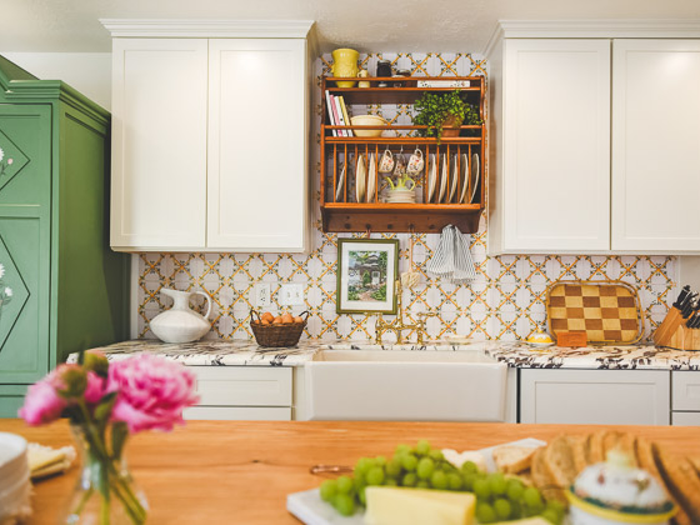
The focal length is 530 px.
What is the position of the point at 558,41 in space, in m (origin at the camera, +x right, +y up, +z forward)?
(1.03, 1.09, 2.59)

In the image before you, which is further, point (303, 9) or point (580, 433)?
point (303, 9)

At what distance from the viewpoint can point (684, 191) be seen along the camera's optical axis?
253 centimetres

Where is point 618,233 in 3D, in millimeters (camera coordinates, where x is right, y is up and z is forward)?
(1314, 144, 2558)

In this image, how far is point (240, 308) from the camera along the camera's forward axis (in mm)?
2985

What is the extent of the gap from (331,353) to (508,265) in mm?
1104

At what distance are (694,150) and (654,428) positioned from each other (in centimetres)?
182

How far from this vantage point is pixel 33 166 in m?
2.32

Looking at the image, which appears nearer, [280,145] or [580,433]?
[580,433]

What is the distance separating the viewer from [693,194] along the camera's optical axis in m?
2.53

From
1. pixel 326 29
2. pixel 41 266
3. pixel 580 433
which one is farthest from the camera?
pixel 326 29

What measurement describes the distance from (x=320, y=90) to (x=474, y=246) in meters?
1.25

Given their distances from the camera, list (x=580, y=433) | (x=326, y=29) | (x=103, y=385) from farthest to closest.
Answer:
1. (x=326, y=29)
2. (x=580, y=433)
3. (x=103, y=385)

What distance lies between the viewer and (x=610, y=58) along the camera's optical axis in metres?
2.58

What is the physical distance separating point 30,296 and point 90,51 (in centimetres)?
157

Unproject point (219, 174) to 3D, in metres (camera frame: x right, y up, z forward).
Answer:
(-0.65, 0.44, 2.64)

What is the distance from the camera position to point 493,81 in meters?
2.89

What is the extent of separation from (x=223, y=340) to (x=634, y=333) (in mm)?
2240

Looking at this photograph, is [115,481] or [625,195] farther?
[625,195]

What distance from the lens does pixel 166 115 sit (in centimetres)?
265

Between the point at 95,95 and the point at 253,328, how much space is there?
1.70m

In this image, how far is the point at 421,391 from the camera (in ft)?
6.94

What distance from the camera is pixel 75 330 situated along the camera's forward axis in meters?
2.44
